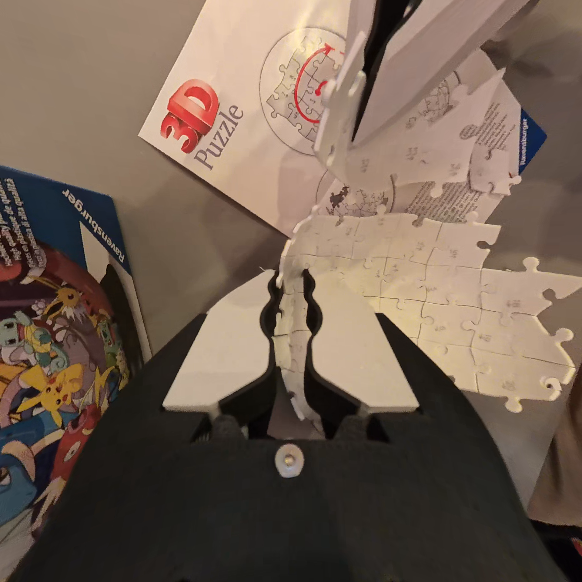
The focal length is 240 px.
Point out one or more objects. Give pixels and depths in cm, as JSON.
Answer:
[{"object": "grey tabletop", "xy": [94, 94], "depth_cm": 13.0}, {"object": "puzzle shell", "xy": [425, 302], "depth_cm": 14.9}]

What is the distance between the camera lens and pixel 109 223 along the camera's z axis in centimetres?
13.5

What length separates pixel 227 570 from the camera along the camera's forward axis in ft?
0.121

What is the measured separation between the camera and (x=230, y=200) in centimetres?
14.9

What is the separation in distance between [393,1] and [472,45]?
2.7 cm

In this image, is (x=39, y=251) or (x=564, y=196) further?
(x=564, y=196)

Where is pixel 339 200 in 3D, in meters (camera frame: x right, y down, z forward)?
(0.031, -0.058, 0.156)

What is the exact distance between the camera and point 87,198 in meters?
0.119

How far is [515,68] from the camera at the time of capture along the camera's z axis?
0.152 metres

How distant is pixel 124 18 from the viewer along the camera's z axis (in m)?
0.124

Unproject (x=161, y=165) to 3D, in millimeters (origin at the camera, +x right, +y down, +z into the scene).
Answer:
(-75, -72, 141)

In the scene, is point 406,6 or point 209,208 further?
point 209,208

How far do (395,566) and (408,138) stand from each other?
131mm

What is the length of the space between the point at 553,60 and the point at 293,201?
0.185m

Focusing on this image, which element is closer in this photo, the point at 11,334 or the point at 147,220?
the point at 11,334

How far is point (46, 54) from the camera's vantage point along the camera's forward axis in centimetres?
12.4

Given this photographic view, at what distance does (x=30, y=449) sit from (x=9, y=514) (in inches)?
0.63

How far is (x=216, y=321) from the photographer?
0.090 metres
